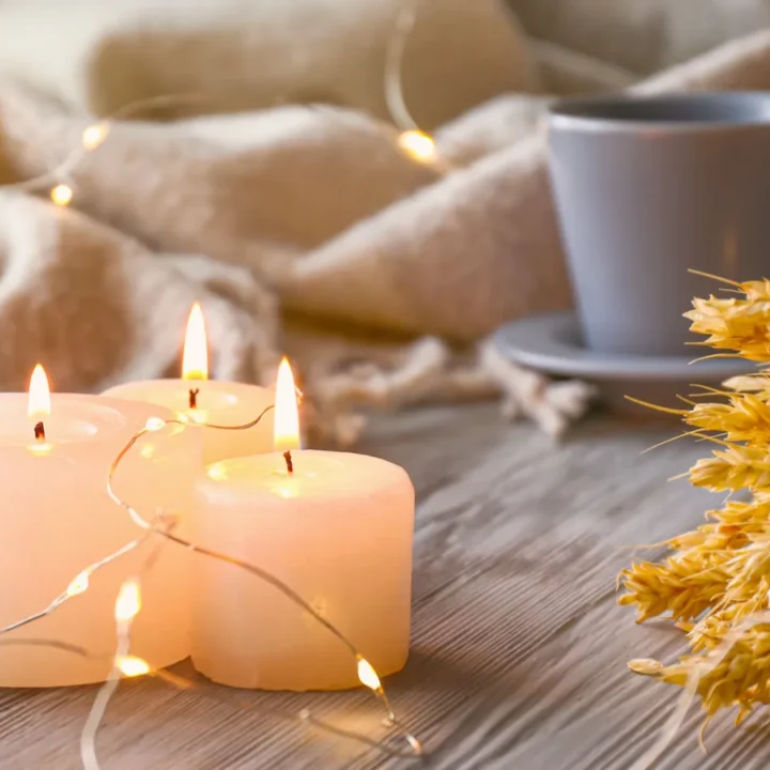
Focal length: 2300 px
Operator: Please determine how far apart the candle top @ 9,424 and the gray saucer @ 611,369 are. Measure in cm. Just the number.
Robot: 24.3
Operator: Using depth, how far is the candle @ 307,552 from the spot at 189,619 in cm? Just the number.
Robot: 4.0
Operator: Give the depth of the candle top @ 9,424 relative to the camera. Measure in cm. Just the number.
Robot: 57.7
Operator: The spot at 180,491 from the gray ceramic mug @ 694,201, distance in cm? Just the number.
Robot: 25.1
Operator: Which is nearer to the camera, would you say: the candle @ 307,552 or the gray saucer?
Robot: candle
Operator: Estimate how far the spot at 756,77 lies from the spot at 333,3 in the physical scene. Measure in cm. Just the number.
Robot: 17.4
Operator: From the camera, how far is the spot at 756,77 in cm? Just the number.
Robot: 87.4
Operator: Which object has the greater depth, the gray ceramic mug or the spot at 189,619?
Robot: gray ceramic mug
